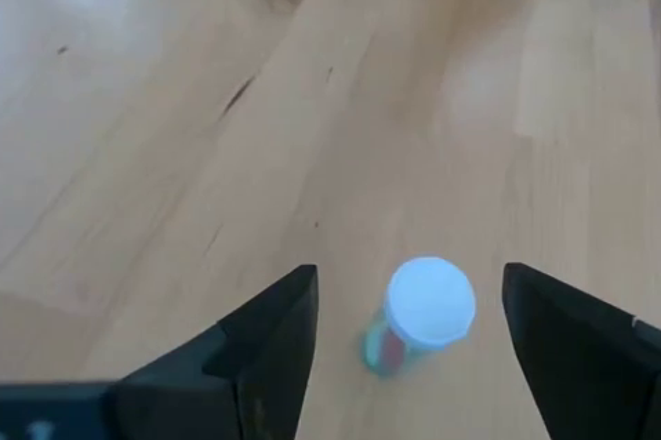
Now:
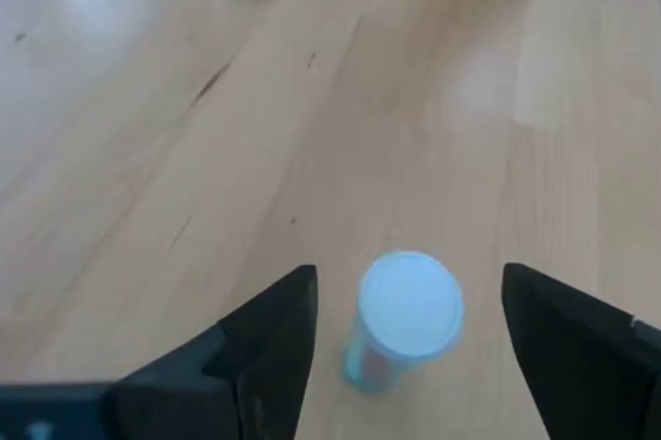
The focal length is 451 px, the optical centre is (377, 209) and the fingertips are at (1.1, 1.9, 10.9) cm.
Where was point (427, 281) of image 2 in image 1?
[446, 283]
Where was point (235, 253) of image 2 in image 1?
[264, 253]
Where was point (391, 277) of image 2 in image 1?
[415, 280]
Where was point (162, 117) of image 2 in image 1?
[195, 127]
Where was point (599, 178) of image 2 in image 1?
[590, 187]
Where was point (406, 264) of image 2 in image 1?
[426, 265]
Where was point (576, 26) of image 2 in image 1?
[572, 42]
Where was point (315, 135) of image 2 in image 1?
[334, 145]
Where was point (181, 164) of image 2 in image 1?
[214, 171]
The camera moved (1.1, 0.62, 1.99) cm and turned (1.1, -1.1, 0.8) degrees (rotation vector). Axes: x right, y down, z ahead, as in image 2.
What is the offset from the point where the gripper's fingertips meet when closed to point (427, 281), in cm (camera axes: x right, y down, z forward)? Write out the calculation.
Match in image 1: (446, 283)
Lens distortion: small
Without the rotation = (446, 283) rotated by (-1.1, 1.1, -0.8) degrees = (456, 291)
Parallax in x = 456 - 427 = 29 px
Pixels from centre = 456 - 377 = 79 px
Depth = (focal length * move right - pixels from centre * move ahead) / parallax = (451 * 1.1 - 79 * 1.99) / 29 = (496.1 - 157.21) / 29 = 338.89 / 29 = 11.7 cm
Right of the camera = (x - centre x) * depth / focal length = (427 - 377) * 11.7 / 451 = 1.3 cm
Down from the camera = (y - centre y) * depth / focal length = (281 - 209) * 11.7 / 451 = 1.9 cm
From the fingertips = (right, down, depth) - fingertips = (1.3, 1.9, 11.7) - (1.1, 1.9, 10.9) = (0.2, 0.0, 0.8) cm
Would closing now pinch that exact spot? maybe
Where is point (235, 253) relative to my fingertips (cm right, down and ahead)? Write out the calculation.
Match in image 1: (264, 253)
Lens distortion: small
Without the rotation = (264, 253) rotated by (-1.1, 1.1, -0.8) degrees = (274, 263)
Parallax in x = 274 - 235 = 39 px
Pixels from centre = 274 - 377 = -103 px
Depth = (focal length * move right - pixels from centre * move ahead) / parallax = (451 * 1.1 - (-103) * 1.99) / 39 = (496.1 - (-204.97)) / 39 = 701.07 / 39 = 18.0 cm
Right of the camera = (x - centre x) * depth / focal length = (235 - 377) * 18.0 / 451 = -5.7 cm
Down from the camera = (y - centre y) * depth / focal length = (253 - 209) * 18.0 / 451 = 1.8 cm
From the fingertips = (right, down, depth) - fingertips = (-5.7, 1.8, 18.0) - (1.1, 1.9, 10.9) = (-6.8, -0.1, 7.1) cm
Would closing now pinch that exact spot? no
